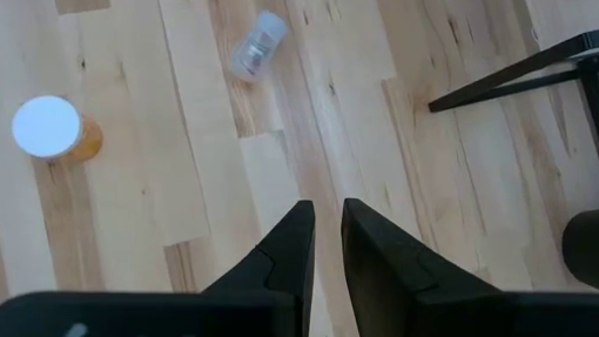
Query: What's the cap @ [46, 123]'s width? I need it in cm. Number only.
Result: 4.5
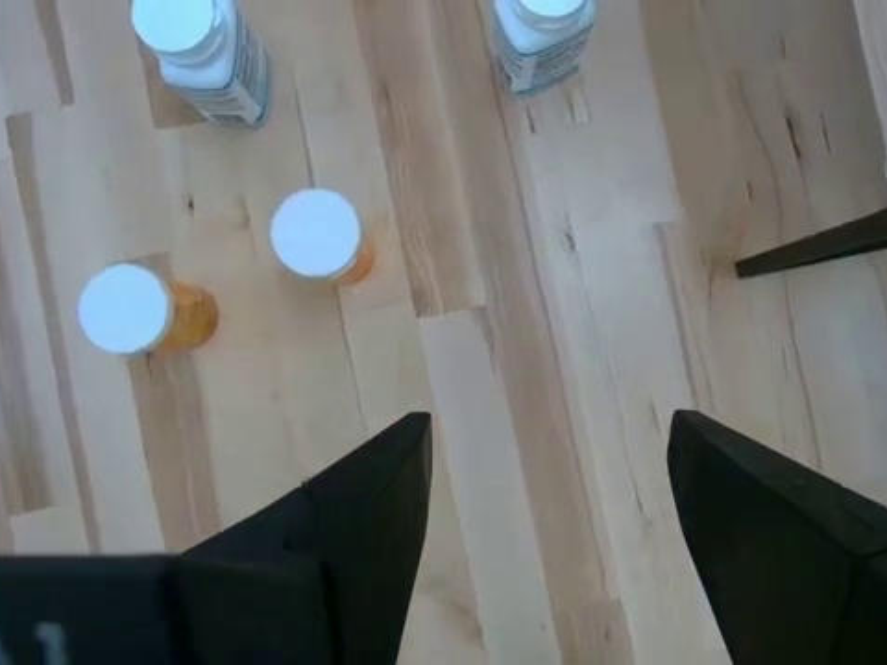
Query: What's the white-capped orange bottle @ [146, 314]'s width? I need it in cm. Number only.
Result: 4.1
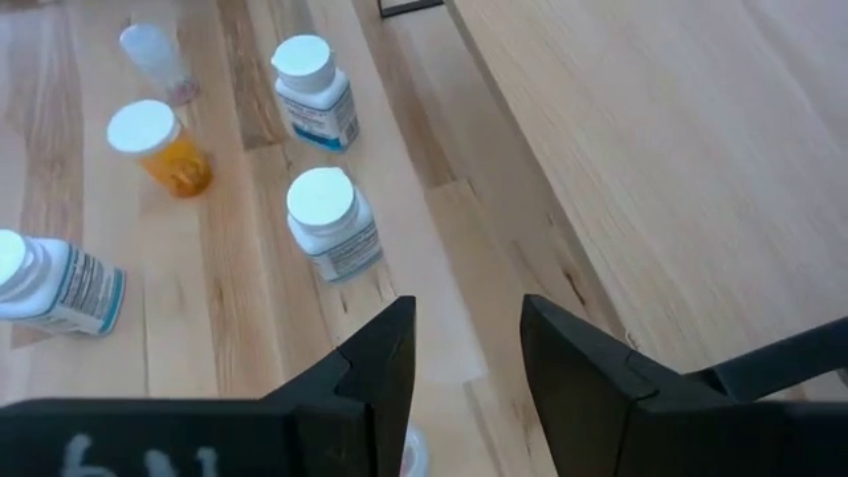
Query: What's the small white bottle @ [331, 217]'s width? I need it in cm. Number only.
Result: 4.8
